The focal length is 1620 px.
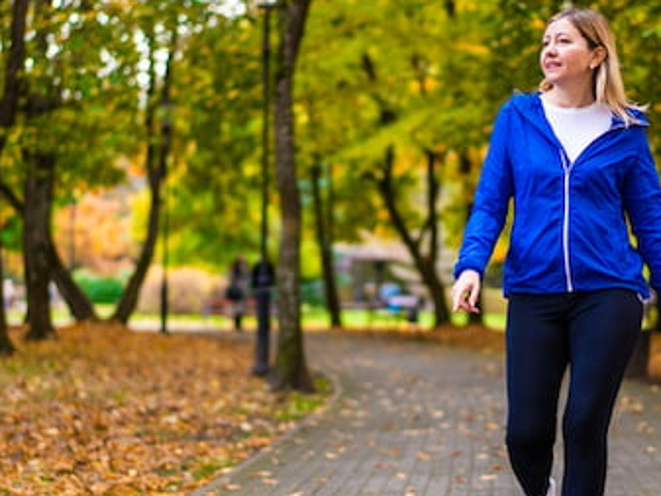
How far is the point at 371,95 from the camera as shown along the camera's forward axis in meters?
37.6

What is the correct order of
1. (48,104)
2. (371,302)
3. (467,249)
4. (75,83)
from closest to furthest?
(467,249), (75,83), (48,104), (371,302)

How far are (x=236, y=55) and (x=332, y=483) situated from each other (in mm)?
14320

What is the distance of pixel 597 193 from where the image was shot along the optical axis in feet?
19.6

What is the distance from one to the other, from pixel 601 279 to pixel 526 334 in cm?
35

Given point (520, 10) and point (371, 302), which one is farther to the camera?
point (371, 302)

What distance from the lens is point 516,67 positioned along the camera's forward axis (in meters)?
21.8

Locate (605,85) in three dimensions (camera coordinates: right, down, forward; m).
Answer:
(1.02, -0.61, 6.04)

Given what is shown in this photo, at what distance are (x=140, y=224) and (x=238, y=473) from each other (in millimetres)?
47945

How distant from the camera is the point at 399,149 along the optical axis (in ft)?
117

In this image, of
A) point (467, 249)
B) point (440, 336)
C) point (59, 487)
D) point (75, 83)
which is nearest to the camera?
point (467, 249)

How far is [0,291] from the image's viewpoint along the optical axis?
22627 millimetres

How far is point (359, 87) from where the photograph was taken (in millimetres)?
37517

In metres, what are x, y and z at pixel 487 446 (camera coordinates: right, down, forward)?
(1.28, 1.61, 13.15)

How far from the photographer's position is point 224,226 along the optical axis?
4999 centimetres

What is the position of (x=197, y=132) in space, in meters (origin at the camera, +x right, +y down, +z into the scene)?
(-2.32, -2.02, 28.56)

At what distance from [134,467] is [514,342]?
19.6 feet

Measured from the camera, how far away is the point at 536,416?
19.9 ft

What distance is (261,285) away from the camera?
2110cm

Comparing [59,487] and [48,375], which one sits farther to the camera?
[48,375]

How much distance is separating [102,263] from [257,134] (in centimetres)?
4374

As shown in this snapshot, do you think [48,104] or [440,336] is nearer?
[48,104]

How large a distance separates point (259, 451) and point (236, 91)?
1219 cm
